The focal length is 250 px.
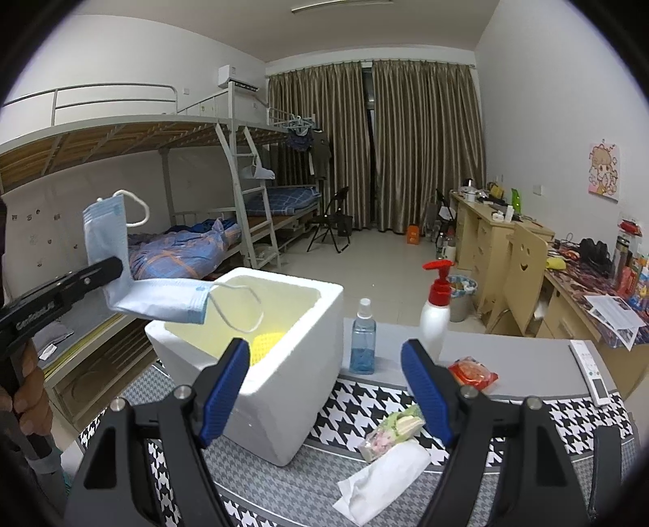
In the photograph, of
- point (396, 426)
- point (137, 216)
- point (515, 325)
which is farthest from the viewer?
point (137, 216)

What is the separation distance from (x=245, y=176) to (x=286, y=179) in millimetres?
2099

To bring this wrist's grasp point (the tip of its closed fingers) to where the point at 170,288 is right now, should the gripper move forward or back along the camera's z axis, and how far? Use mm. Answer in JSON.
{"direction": "forward", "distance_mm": 41}

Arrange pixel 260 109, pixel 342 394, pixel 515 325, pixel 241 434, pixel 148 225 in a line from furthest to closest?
pixel 260 109 > pixel 148 225 > pixel 515 325 > pixel 342 394 > pixel 241 434

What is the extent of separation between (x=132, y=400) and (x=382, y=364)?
0.441 metres

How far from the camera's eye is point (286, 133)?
2.525 meters

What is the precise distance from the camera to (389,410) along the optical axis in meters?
0.304

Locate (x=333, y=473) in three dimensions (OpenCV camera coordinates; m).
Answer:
(0.010, 0.230, 0.223)

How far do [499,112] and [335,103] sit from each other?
2.366 metres

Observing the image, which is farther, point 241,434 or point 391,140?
point 391,140

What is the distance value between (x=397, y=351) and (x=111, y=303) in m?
0.418

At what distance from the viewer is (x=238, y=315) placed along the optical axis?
350 millimetres

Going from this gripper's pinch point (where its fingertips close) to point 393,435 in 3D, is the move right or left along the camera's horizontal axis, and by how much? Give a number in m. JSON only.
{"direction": "right", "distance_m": 0.076}

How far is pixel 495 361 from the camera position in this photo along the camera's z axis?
1.147 feet

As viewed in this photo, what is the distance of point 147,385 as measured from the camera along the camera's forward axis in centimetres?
32.6

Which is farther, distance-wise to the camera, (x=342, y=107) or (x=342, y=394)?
(x=342, y=107)

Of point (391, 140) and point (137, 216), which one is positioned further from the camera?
point (391, 140)

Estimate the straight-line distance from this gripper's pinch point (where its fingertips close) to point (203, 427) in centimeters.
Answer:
7.9

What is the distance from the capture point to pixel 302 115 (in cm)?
336.5

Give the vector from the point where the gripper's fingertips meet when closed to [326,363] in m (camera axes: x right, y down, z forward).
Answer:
(0.000, 0.067, 0.155)

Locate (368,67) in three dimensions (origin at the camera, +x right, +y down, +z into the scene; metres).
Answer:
(0.666, -3.170, 2.743)

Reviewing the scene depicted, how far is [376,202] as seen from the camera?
146.03 inches

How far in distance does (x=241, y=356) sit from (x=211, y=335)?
238 mm

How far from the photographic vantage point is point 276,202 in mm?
3276

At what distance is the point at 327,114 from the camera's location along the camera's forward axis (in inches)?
127.70

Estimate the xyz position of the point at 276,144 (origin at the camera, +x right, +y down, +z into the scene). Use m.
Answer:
(-0.818, -2.203, 3.683)

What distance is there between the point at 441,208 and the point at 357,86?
2236 mm
